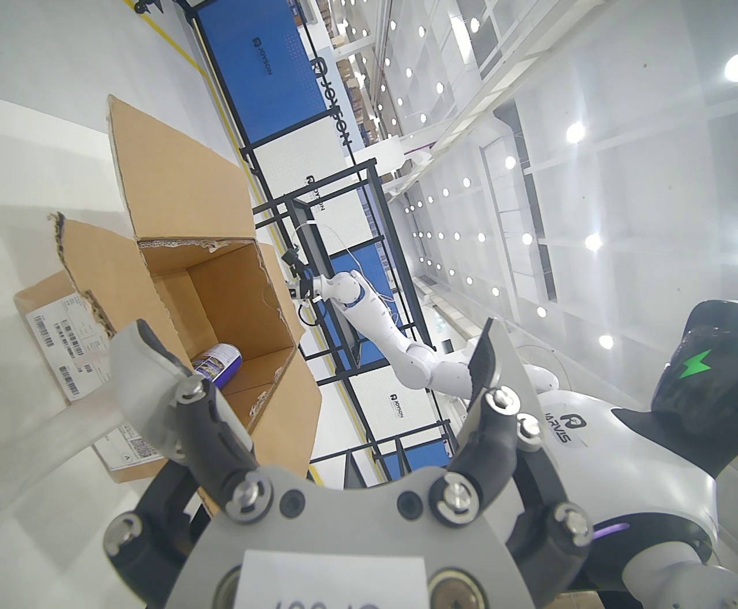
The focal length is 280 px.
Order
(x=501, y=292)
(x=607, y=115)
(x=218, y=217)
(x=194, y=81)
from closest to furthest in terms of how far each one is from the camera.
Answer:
(x=218, y=217)
(x=194, y=81)
(x=607, y=115)
(x=501, y=292)

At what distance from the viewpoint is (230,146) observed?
8.996 ft

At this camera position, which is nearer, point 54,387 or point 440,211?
point 54,387

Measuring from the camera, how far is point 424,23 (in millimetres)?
4399

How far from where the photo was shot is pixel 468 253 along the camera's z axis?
20.707 feet

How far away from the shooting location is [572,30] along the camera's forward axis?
317.7 cm

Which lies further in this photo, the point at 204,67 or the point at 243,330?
the point at 204,67

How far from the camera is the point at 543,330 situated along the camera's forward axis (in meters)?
5.204

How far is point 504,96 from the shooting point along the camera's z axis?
417.8 cm

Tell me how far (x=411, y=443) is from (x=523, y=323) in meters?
3.482

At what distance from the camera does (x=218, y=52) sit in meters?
2.674

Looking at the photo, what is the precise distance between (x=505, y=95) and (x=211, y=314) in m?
5.645

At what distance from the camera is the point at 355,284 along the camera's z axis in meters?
0.769

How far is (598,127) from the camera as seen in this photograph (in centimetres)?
347.3

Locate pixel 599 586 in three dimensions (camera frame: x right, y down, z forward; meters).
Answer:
(0.301, 0.338, 0.288)

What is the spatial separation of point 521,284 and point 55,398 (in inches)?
245.27

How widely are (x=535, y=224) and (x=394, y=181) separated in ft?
9.741

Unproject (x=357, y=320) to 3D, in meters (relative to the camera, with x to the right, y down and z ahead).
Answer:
(0.014, 0.032, 0.775)

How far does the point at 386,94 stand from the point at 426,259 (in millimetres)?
3679

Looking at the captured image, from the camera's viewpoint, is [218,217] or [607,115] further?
[607,115]

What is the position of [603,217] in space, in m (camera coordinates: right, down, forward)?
(3.641, -1.342, 3.804)

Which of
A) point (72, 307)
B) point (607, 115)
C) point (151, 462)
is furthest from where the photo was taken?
point (607, 115)

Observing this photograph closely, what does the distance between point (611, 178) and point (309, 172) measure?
4097 mm
